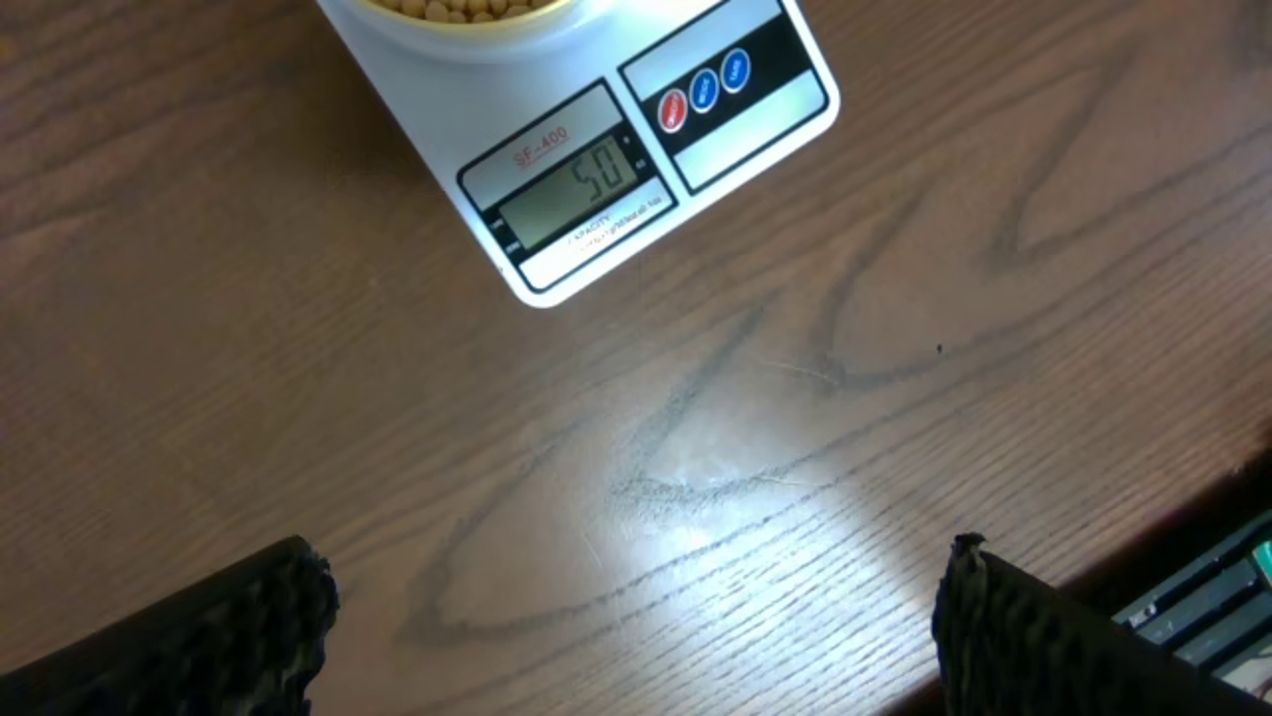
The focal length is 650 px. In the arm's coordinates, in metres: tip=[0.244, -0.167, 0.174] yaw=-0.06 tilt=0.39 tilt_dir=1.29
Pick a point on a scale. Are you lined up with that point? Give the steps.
Scale: pixel (589, 140)
Going straight down, the gripper lands at: (600, 406)
Gap right in the image ~ -0.005 m
Gap up in the image ~ 0.105 m
Image right, in the arm's axes = (cos(yaw), sin(yaw)) = (cos(-0.06), sin(-0.06)) = (0.998, -0.060)
Image up, in the arm's axes = (-sin(yaw), cos(yaw)) = (0.060, 0.998)
Move = gap right * image right + gap up * image up = -0.005 * (0.998, -0.060) + 0.105 * (0.060, 0.998) = (0.001, 0.105) m
Goal = tip + move = (0.244, -0.167) + (0.001, 0.105) = (0.245, -0.062) m
Distance to move = sqrt(0.001**2 + 0.105**2) = 0.105 m
Lined up (within 0.02 m)? 0.105 >= 0.02, so no
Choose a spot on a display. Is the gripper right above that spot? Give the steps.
Display: pixel (585, 181)
Going straight down, the gripper lands at: (600, 406)
Gap right in the image ~ -0.007 m
Gap up in the image ~ 0.090 m
Image right, in the arm's axes = (cos(yaw), sin(yaw)) = (cos(-0.06), sin(-0.06)) = (0.998, -0.060)
Image up, in the arm's axes = (-sin(yaw), cos(yaw)) = (0.060, 0.998)
Move = gap right * image right + gap up * image up = -0.007 * (0.998, -0.060) + 0.090 * (0.060, 0.998) = (-0.002, 0.090) m
Goal = tip + move = (0.244, -0.167) + (-0.002, 0.090) = (0.242, -0.077) m
Distance to move = sqrt((-0.002)**2 + 0.090**2) = 0.090 m
Lined up (within 0.02 m)? 0.090 >= 0.02, so no
